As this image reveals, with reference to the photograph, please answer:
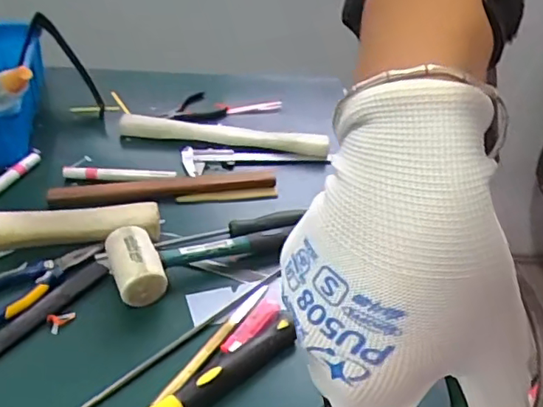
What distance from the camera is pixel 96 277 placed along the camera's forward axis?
58.8 centimetres

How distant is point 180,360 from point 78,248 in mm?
191

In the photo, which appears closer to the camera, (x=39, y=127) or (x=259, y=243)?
(x=259, y=243)

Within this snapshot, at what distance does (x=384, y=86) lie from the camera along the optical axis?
18.9 cm

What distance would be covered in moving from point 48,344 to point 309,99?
58.6 centimetres

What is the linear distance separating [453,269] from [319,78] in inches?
33.33

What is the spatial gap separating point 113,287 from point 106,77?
48.4cm

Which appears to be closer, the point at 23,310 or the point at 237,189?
the point at 23,310

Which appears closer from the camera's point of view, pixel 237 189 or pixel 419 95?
pixel 419 95

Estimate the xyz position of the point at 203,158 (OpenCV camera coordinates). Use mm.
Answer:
(-92, -61, 775)

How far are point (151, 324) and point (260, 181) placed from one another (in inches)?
10.05

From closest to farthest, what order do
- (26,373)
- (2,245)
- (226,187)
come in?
(26,373) < (2,245) < (226,187)

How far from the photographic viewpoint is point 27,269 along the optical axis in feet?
1.917

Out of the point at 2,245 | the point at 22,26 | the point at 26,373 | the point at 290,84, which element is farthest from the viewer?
the point at 290,84

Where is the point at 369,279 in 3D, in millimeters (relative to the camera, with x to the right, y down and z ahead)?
(33, 25, 190)

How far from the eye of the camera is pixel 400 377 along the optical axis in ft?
0.633

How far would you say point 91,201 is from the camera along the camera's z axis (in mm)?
691

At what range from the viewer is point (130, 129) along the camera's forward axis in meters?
0.814

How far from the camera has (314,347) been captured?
207mm

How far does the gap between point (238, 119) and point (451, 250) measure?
2.459ft

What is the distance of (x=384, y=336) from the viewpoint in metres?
0.190

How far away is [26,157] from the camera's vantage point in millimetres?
730

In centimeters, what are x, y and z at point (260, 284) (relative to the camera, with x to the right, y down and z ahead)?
(-1.2, 8.7, 60.6)
